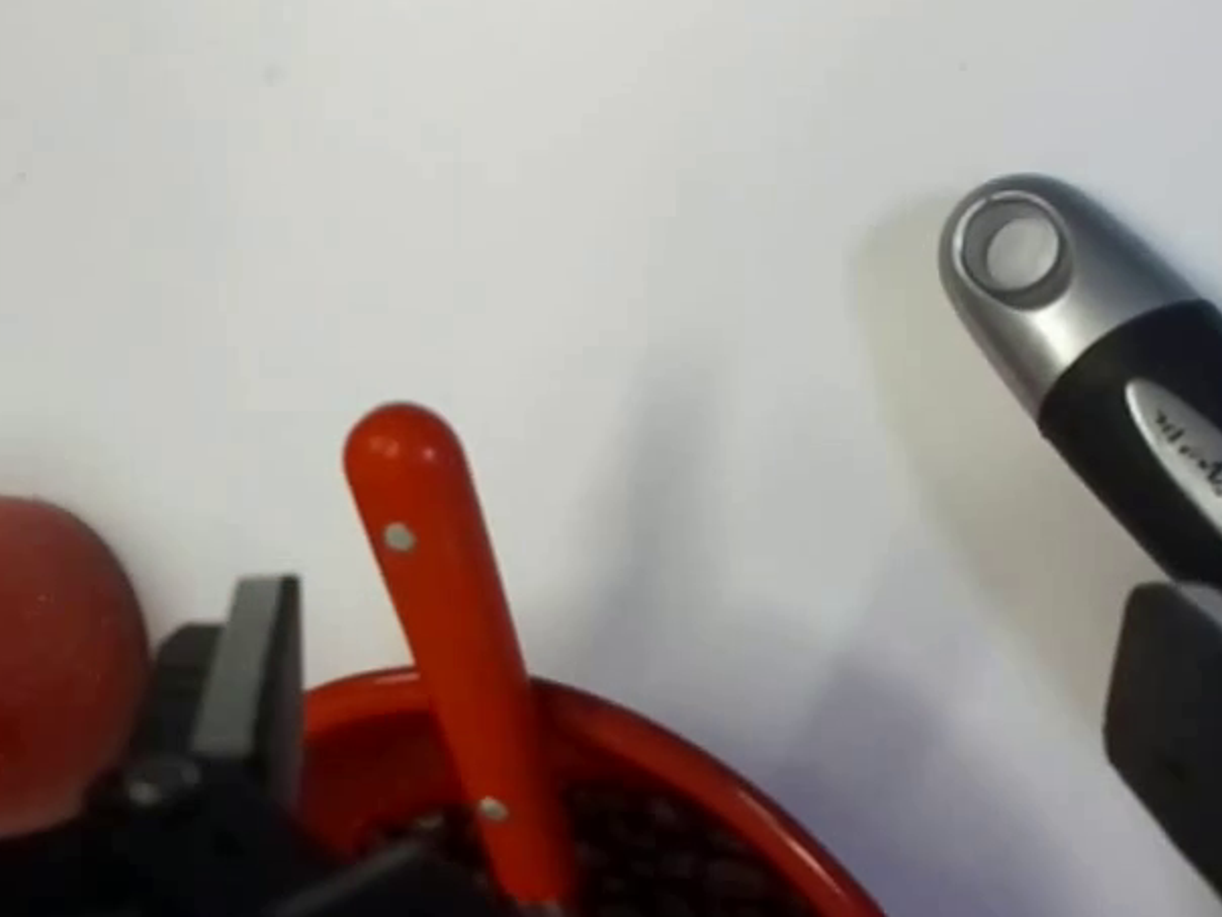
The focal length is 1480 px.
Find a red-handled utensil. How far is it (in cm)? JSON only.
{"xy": [407, 456], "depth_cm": 20.0}
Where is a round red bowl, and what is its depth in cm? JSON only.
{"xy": [381, 780], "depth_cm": 29.0}
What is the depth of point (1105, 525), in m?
0.236
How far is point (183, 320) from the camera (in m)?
0.330
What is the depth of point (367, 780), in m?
0.290
